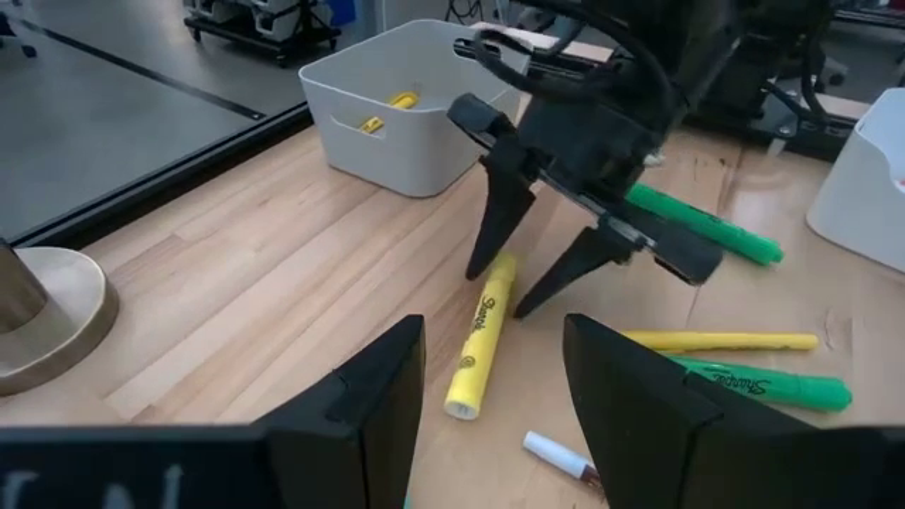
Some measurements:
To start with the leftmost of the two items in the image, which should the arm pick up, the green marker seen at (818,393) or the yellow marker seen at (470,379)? the yellow marker
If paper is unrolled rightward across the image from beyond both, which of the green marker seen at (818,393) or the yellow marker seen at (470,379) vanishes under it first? the yellow marker
